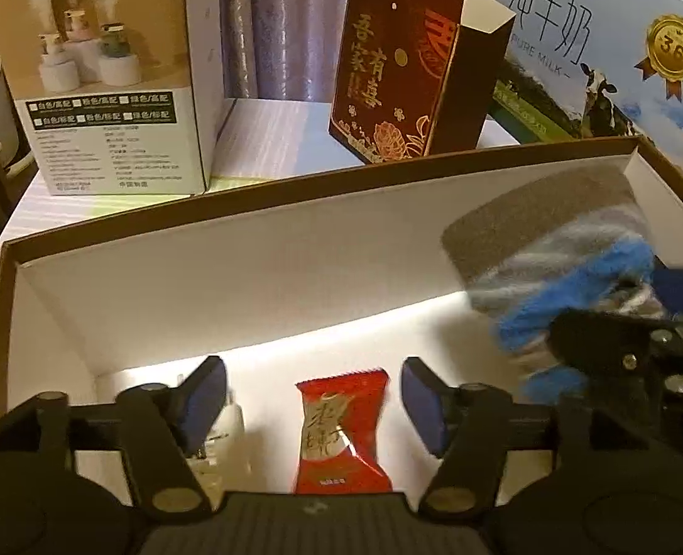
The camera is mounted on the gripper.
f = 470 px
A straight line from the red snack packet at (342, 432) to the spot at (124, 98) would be 8.5 inches long.
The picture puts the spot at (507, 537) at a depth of 2.1 inches.
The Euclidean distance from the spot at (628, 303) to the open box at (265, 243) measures 5.6 inches.
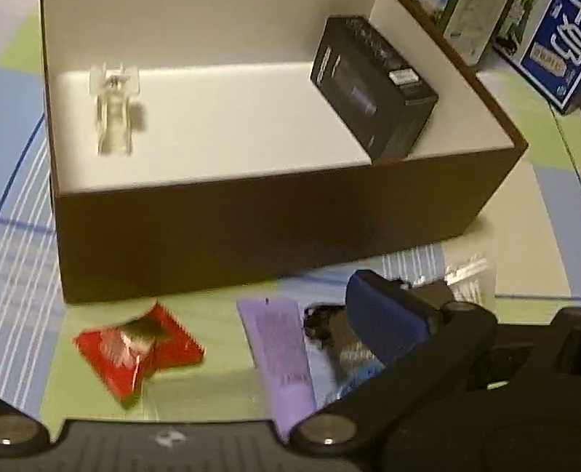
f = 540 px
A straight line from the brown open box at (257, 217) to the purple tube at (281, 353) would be 3.6 inches long.
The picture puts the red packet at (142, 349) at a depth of 12.1 inches.
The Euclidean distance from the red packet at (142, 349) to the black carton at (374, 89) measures 11.6 inches.
